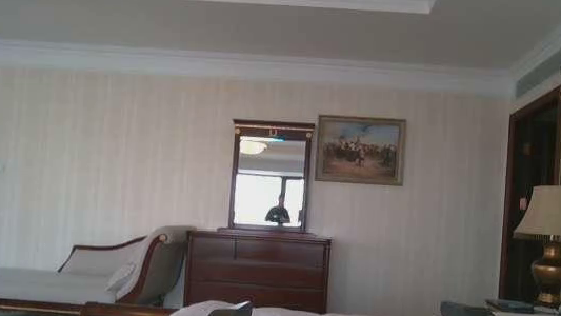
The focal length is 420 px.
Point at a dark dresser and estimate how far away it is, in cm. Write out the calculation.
Position in the image: (265, 268)
Edges: (187, 265), (328, 273)
Apparent span = sqrt((328 - 187)^2 + (273 - 265)^2) = 141 px
Physical span ≈ 110.8 cm
Distance = focal length * physical span / apparent span = 420 * 110.8 / 141 = 330.0 cm
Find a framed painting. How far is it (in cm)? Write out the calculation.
Position in the image: (359, 151)
Edges: (317, 147), (402, 152)
Apparent span = sqrt((402 - 317)^2 + (152 - 147)^2) = 85 px
Physical span ≈ 75.7 cm
Distance = focal length * physical span / apparent span = 420 * 75.7 / 85 = 374.0 cm
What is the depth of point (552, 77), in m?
2.98
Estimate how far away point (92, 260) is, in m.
3.59
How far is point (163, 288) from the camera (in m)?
3.29
